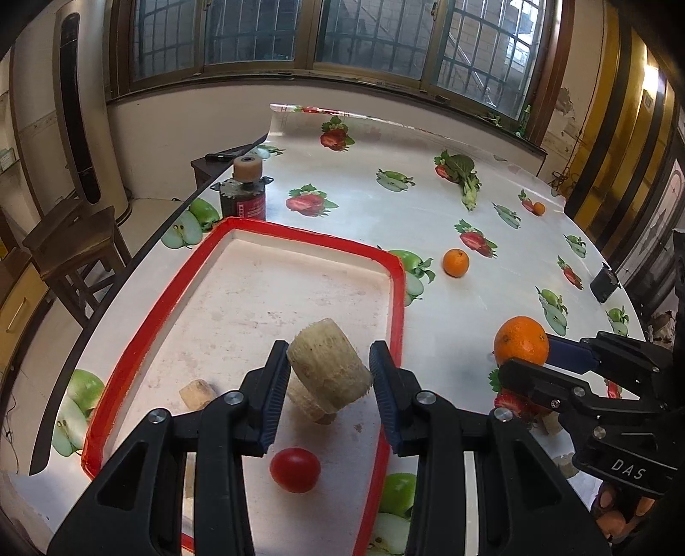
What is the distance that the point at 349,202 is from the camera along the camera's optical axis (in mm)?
393

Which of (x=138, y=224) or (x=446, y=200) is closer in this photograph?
(x=446, y=200)

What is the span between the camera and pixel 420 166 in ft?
1.75

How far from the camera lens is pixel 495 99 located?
3.413ft

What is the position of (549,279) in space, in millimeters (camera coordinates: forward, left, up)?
(344, -389, 2)

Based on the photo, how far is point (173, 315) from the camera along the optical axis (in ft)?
0.70

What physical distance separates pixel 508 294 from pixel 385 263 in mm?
191

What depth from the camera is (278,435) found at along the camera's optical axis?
0.17 meters

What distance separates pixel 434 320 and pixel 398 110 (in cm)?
123.6

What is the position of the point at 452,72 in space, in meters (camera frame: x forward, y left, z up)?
(1.004, -0.687, 1.159)

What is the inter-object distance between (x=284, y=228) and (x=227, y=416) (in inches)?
9.22

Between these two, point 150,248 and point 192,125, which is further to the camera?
point 192,125

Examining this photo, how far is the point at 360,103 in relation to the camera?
1092 mm

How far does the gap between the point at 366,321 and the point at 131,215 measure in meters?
2.02

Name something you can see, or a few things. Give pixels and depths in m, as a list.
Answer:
- cherry tomato (296, 470): 0.131 m
- tiny orange (539, 208): 0.510 m
- leafy green vegetable (463, 178): 0.487 m
- small cut stub (198, 394): 0.157 m
- red-rimmed tray (395, 307): 0.243 m

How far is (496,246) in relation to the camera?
374mm

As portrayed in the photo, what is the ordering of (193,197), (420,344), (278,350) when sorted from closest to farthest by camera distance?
1. (278,350)
2. (420,344)
3. (193,197)

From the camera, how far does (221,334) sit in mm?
217
